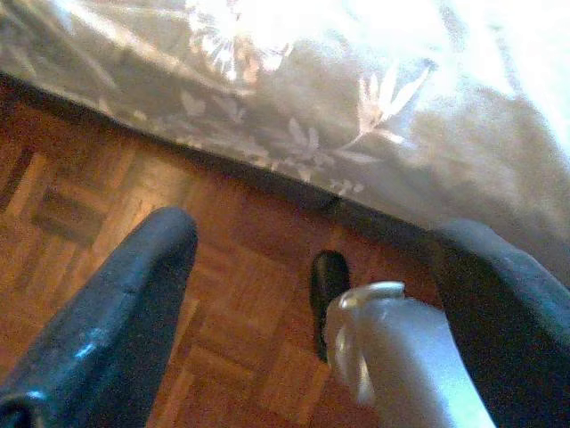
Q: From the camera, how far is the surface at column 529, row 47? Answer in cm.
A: around 24.1 cm
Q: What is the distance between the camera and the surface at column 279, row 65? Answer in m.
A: around 0.261 m
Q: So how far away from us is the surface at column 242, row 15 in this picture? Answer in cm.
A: around 25.4 cm
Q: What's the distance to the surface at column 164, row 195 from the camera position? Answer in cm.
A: around 68.0 cm
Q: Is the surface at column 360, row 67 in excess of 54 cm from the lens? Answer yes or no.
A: no
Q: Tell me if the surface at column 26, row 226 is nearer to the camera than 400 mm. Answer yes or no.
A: no
